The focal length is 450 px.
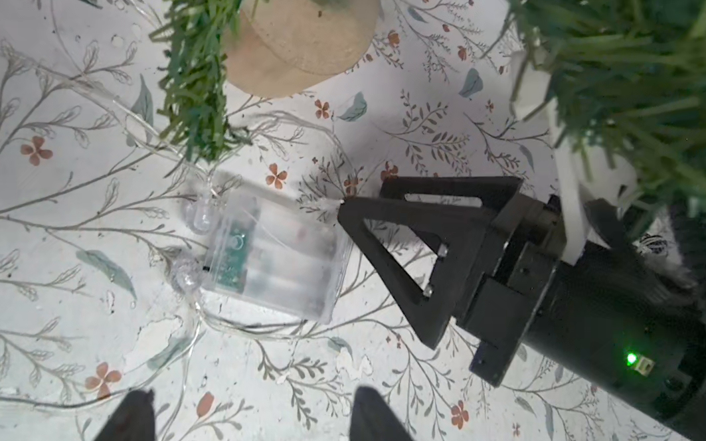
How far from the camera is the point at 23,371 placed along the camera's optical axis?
171mm

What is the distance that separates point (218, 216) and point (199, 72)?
0.391 feet

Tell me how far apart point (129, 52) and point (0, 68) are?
5.6 cm

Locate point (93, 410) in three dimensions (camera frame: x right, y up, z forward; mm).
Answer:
(-115, -79, 190)

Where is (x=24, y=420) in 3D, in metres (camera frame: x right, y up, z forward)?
(-0.136, -0.078, 0.172)

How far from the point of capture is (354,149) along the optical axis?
28.6cm

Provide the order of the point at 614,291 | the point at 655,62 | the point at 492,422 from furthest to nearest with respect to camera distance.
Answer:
the point at 492,422, the point at 614,291, the point at 655,62

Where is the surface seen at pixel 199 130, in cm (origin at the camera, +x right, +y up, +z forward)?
(-4.6, 2.5, 12.5)

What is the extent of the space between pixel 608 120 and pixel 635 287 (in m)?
0.107

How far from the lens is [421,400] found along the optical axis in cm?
31.9

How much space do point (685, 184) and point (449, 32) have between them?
26.1 centimetres

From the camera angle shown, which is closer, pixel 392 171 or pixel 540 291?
pixel 540 291

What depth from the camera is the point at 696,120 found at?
11.8 cm

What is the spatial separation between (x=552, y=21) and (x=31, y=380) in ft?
0.742

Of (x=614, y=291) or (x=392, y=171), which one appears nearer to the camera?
(x=614, y=291)

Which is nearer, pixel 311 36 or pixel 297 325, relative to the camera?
pixel 311 36

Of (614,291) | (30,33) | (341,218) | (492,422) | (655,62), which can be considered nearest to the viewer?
(655,62)

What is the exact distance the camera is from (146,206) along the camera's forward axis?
0.664 ft

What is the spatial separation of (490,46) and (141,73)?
286mm

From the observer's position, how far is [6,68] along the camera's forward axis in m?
0.162

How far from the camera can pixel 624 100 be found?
12.7 cm

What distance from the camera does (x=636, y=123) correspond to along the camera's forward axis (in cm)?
12.5

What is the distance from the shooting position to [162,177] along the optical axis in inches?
8.16
